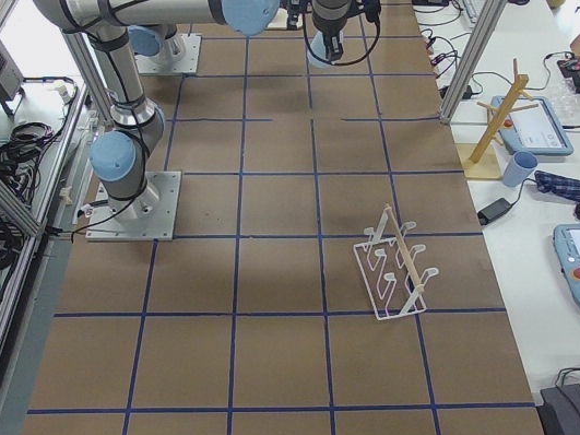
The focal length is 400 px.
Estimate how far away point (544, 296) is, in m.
1.16
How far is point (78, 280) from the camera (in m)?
1.11
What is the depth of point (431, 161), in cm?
131.6
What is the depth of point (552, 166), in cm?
140.0
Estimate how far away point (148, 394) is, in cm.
96.5
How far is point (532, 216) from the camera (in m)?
1.30
